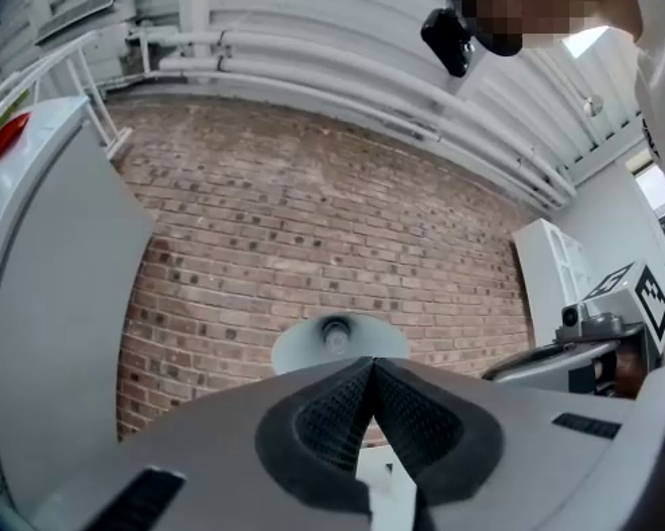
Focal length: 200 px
A string stretched from the spot at (494, 96) to the spot at (478, 136) would measure 17.7 inches.
The distance from the camera to the spot at (373, 110) is 42.7 inches.
The picture puts the spot at (365, 223) at a depth of 38.2 inches.
Seen from the camera, the spot at (473, 192) lies further off than the spot at (335, 304) by about 19.1 inches.
The straight-line distance between the spot at (335, 304) and the spot at (473, 192) is 54.7 inches.
As the crow flies, the spot at (373, 110) to the spot at (525, 156) is 52.2 inches.
The picture puts the spot at (494, 96) at a depth of 39.4 inches.
The distance from the camera to the spot at (525, 156) is 42.6 inches.
